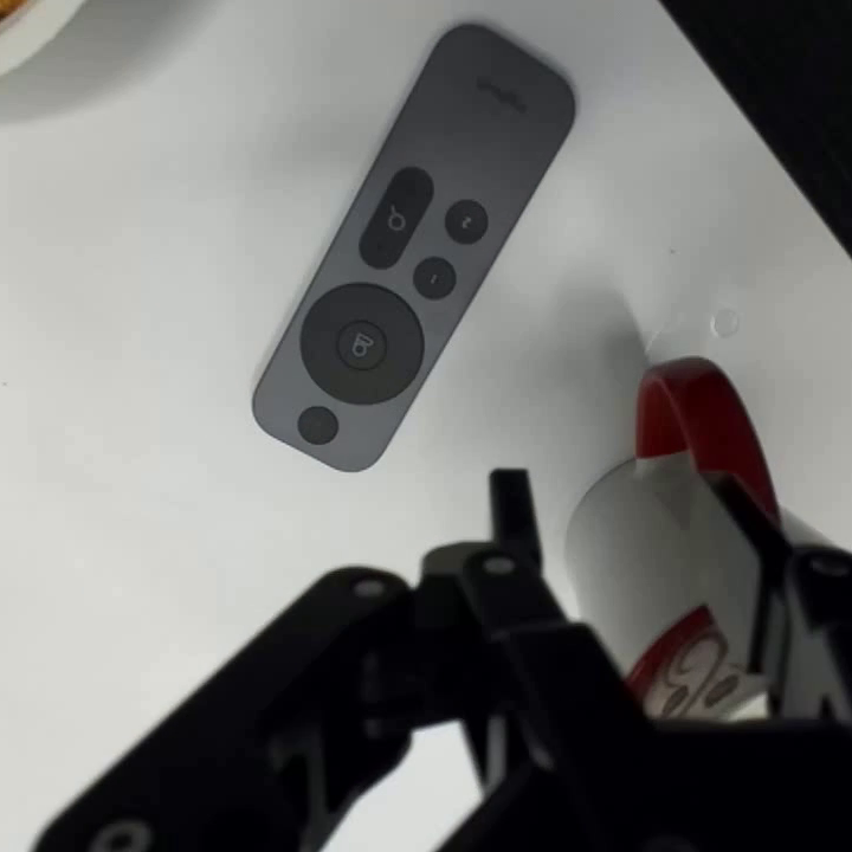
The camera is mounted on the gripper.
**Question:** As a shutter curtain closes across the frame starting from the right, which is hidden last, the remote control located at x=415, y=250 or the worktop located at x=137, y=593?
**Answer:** the worktop

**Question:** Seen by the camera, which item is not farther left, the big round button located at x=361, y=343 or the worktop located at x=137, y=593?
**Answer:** the big round button

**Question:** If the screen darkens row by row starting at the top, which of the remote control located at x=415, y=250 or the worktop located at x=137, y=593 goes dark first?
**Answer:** the remote control

